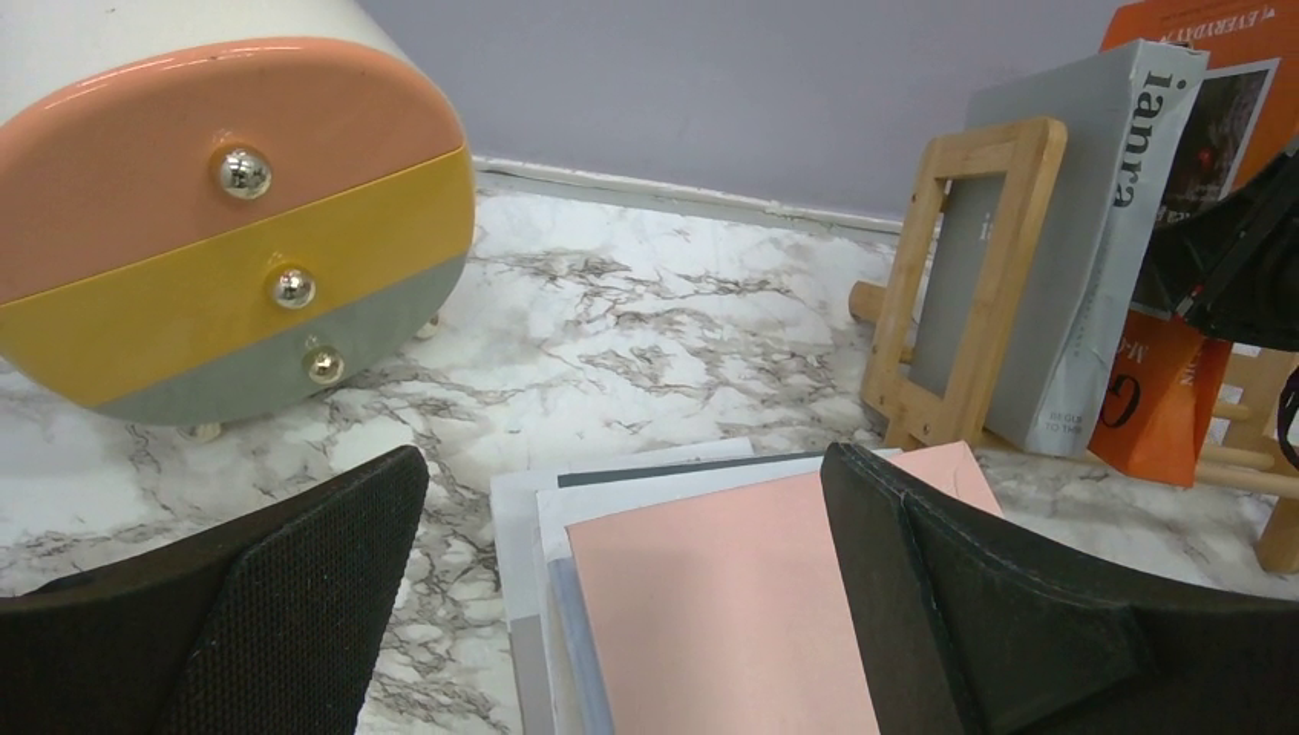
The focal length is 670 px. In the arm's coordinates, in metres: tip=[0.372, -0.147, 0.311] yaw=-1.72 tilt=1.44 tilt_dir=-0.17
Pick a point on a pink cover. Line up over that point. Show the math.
Pink cover: pixel (755, 623)
Where the gripper would land: (588, 544)
Error right in the image ≈ 0.052 m
Error up in the image ≈ -0.021 m
Image right, in the arm's axes = (cos(yaw), sin(yaw)) = (cos(-1.72), sin(-1.72)) = (-0.149, -0.989)
Image up, in the arm's axes = (-sin(yaw), cos(yaw)) = (0.989, -0.149)
Move = error right × image right + error up × image up = 0.052 × (-0.149, -0.989) + (-0.021) × (0.989, -0.149) = (-0.029, -0.048) m
Target = tip + move = (0.372, -0.147) + (-0.029, -0.048) = (0.343, -0.195) m
Distance to move = √((-0.029)² + (-0.048)²) = 0.056 m
Lined up already (within 0.02 m)? 0.056 ≥ 0.02, so no
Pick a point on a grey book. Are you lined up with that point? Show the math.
Grey book: pixel (1120, 95)
Where the gripper would land: (588, 544)
Error right in the image ≈ 0.259 m
Error up in the image ≈ 0.239 m
Image right, in the arm's axes = (cos(yaw), sin(yaw)) = (cos(-1.72), sin(-1.72)) = (-0.149, -0.989)
Image up, in the arm's axes = (-sin(yaw), cos(yaw)) = (0.989, -0.149)
Move = error right × image right + error up × image up = 0.259 × (-0.149, -0.989) + 0.239 × (0.989, -0.149) = (0.198, -0.292) m
Target = tip + move = (0.372, -0.147) + (0.198, -0.292) = (0.570, -0.439) m
Distance to move = √(0.198² + (-0.292)²) = 0.353 m
Lined up (within 0.02 m)? 0.353 ≥ 0.02, so no
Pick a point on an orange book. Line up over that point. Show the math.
Orange book: pixel (1243, 126)
Where the gripper would land: (588, 544)
Error right in the image ≈ 0.314 m
Error up in the image ≈ 0.218 m
Image right, in the arm's axes = (cos(yaw), sin(yaw)) = (cos(-1.72), sin(-1.72)) = (-0.149, -0.989)
Image up, in the arm's axes = (-sin(yaw), cos(yaw)) = (0.989, -0.149)
Move = error right × image right + error up × image up = 0.314 × (-0.149, -0.989) + 0.218 × (0.989, -0.149) = (0.169, -0.343) m
Target = tip + move = (0.372, -0.147) + (0.169, -0.343) = (0.541, -0.490) m
Distance to move = √(0.169² + (-0.343)²) = 0.382 m
Lined up already (within 0.02 m)? 0.382 ≥ 0.02, so no
